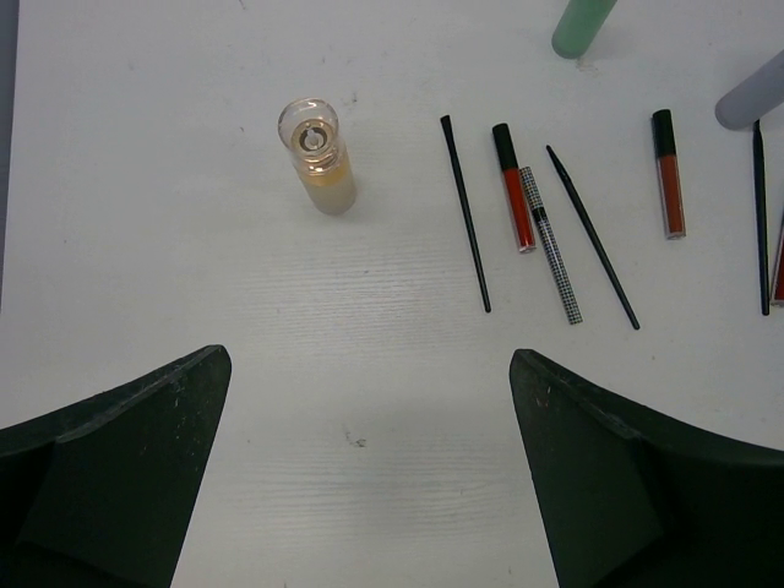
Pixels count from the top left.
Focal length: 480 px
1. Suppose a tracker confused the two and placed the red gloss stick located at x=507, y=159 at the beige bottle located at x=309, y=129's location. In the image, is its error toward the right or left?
left
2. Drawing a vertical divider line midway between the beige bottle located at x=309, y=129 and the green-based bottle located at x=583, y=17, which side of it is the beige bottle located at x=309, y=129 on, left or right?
left
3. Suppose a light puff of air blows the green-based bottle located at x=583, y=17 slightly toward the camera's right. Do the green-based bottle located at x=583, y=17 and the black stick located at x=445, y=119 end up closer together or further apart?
further apart
